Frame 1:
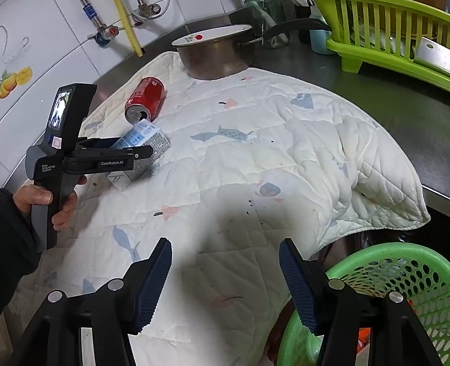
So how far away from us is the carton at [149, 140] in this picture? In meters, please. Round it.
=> 0.31 m
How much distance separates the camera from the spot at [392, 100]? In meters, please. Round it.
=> 0.27 m
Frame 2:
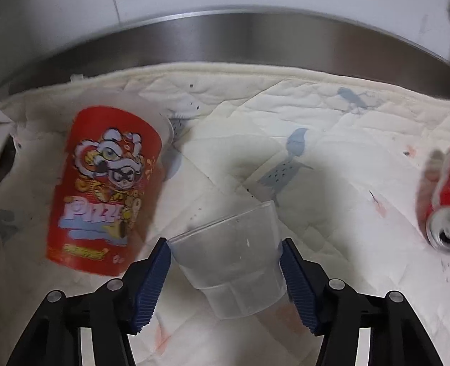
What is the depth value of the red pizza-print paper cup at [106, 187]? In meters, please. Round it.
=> 0.11 m
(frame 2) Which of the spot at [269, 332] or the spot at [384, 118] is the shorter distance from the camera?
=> the spot at [269, 332]
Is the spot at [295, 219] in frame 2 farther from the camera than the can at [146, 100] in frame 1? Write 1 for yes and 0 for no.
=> 0
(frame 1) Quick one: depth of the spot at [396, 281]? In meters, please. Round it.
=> 0.25 m
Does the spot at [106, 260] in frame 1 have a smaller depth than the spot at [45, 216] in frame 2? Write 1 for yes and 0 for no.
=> 0
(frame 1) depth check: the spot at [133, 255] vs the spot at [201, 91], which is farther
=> the spot at [201, 91]
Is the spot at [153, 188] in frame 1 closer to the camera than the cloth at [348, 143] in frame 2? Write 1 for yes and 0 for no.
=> 0
